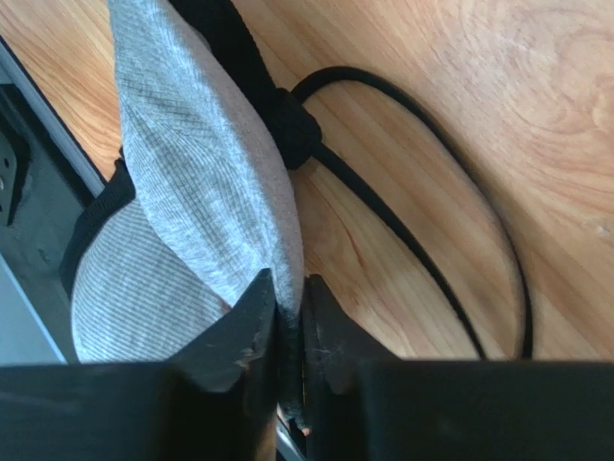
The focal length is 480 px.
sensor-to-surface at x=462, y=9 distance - 5 inches
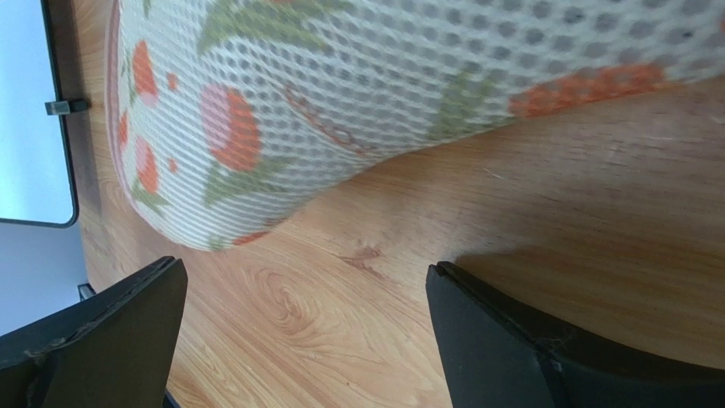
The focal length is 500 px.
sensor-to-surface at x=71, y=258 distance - 28 inches
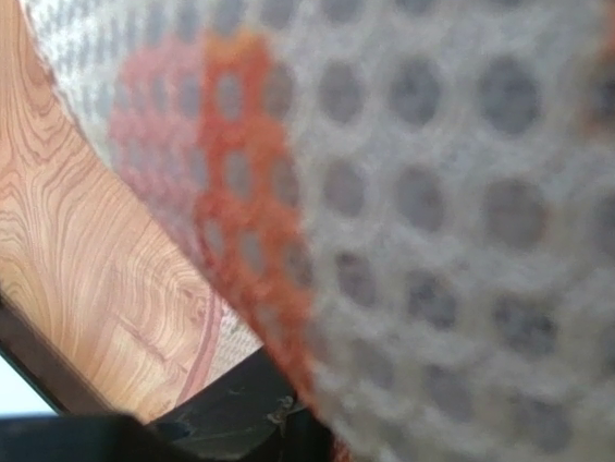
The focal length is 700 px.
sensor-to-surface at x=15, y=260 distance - 18 inches
